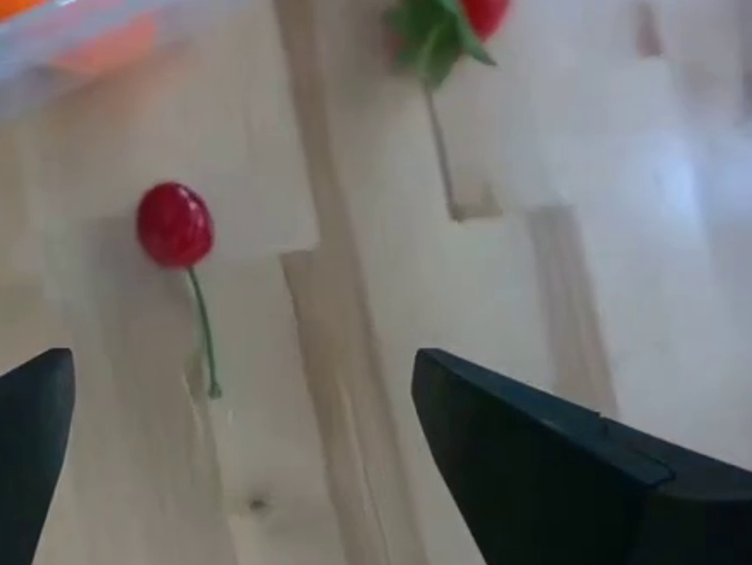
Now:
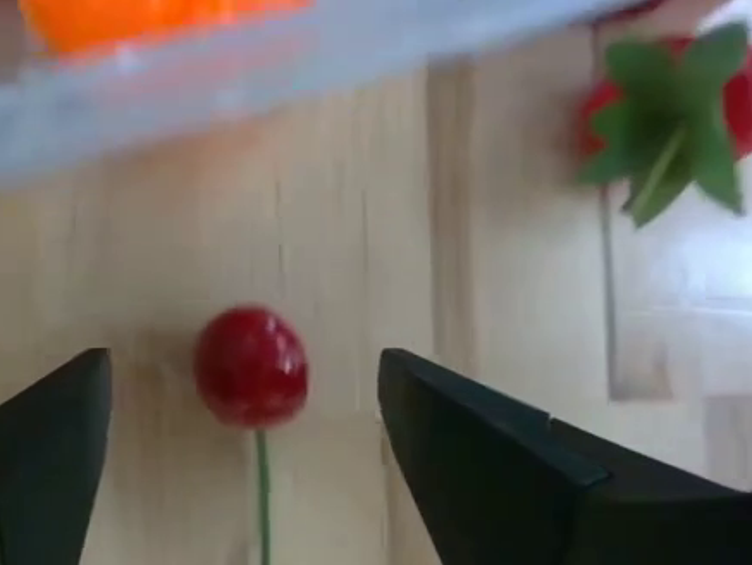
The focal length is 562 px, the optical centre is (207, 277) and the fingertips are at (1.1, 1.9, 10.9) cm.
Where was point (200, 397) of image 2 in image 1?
[144, 252]
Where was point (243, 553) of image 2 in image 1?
[196, 361]
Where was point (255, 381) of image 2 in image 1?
[178, 234]
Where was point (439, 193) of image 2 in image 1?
[301, 98]
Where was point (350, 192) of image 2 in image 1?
[236, 106]
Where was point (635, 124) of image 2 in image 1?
[414, 17]
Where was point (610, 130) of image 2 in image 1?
[401, 25]
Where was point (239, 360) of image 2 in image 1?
[164, 221]
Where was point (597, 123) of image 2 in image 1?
[395, 22]
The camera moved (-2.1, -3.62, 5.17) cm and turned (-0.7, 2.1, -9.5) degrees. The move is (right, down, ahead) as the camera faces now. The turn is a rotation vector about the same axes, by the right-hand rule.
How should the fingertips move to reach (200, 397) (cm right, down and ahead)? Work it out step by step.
In image 1: (144, 252)
Lens distortion: small
Corrected for the turn = (144, 252) rotated by (0.7, -2.1, 9.5) degrees = (129, 233)
Parallax in y = 233 − 397 = -164 px
Pixels from centre = 233 − 277 = -44 px
Depth = (focal length × move down − pixels from centre × move ahead) ÷ parallax = (562 × (-3.62) − (-44) × 5.17) ÷ (-164) = (-2034.44 − (-227.48)) ÷ (-164) = -1806.96 ÷ (-164) = 11.0 cm
Right of the camera = (x − centre x) × depth ÷ focal length = (200 − 207) × 11.0 ÷ 562 = -0.1 cm
Down from the camera = (y − centre y) × depth ÷ focal length = (397 − 277) × 11.0 ÷ 562 = 2.3 cm
From the fingertips = (right, down, depth) − fingertips = (-0.1, 2.3, 11.0) − (1.1, 1.9, 10.9) = (-1.2, 0.4, 0.1) cm
Between the fingers? yes
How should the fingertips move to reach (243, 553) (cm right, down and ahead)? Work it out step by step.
In image 1: (196, 361)
Lens distortion: small
Corrected for the turn = (196, 361) rotated by (0.7, -2.1, 9.5) degrees = (162, 350)
Parallax in y = 350 − 553 = -203 px
Pixels from centre = 350 − 277 = 73 px
Depth = (focal length × move down − pixels from centre × move ahead) ÷ parallax = (562 × (-3.62) − 73 × 5.17) ÷ (-203) = (-2034.44 − 377.41) ÷ (-203) = -2411.85 ÷ (-203) = 11.9 cm
Right of the camera = (x − centre x) × depth ÷ focal length = (243 − 207) × 11.9 ÷ 562 = 0.8 cm
Down from the camera = (y − centre y) × depth ÷ focal length = (553 − 277) × 11.9 ÷ 562 = 5.8 cm
From the fingertips = (right, down, depth) − fingertips = (0.8, 5.8, 11.9) − (1.1, 1.9, 10.9) = (-0.3, 3.9, 1.0) cm
Between the fingers? no
